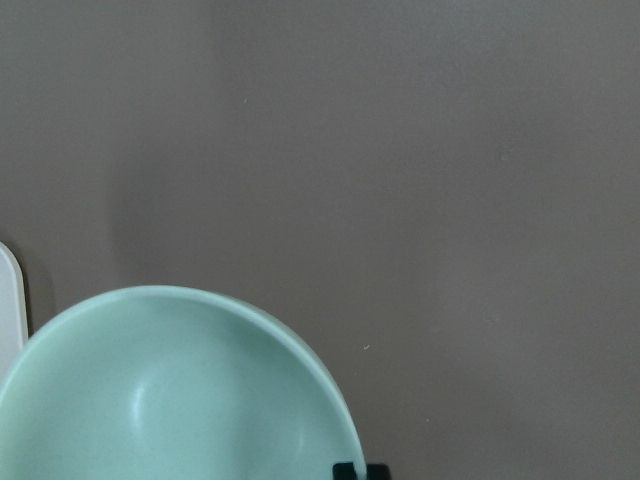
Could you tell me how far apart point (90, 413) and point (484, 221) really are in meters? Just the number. 0.226
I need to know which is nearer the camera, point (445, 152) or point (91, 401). point (91, 401)
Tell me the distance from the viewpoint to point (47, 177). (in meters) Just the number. 0.320
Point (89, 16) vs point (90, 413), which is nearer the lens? point (90, 413)
